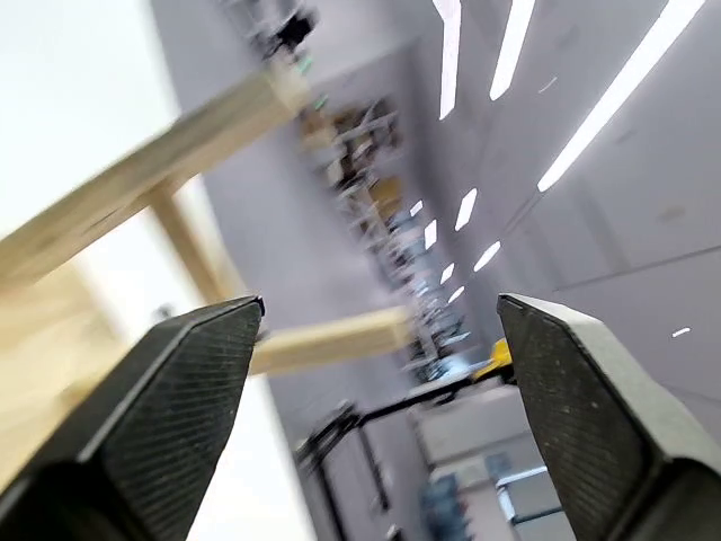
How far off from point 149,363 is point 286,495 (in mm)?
429

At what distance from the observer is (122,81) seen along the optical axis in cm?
43.2

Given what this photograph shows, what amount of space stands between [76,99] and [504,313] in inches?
18.41

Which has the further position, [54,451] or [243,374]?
[243,374]

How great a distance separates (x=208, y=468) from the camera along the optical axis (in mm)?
73

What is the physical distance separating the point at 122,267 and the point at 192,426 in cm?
32.5

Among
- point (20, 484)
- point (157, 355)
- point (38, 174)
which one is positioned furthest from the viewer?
point (38, 174)

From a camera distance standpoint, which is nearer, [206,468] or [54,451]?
[54,451]

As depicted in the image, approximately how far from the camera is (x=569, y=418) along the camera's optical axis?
2.62 inches

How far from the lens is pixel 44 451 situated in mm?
44

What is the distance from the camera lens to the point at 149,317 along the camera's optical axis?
32.4 cm

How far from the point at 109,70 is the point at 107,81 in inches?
0.99

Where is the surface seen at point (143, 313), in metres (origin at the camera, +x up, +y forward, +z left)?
(-0.025, 0.320, 0.215)

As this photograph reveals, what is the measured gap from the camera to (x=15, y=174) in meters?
0.256

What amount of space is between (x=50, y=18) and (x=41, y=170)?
8.66 inches

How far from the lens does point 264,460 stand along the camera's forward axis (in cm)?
39.6

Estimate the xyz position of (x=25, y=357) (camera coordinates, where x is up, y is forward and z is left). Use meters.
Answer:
(-0.044, 0.213, 0.219)

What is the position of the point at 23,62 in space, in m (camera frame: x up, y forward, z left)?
(0.204, 0.299, 0.318)

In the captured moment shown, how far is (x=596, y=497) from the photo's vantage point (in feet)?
0.198

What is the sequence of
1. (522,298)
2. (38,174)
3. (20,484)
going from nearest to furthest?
(20,484) < (522,298) < (38,174)

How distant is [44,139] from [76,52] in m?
0.162

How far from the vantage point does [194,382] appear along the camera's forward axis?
0.067 metres
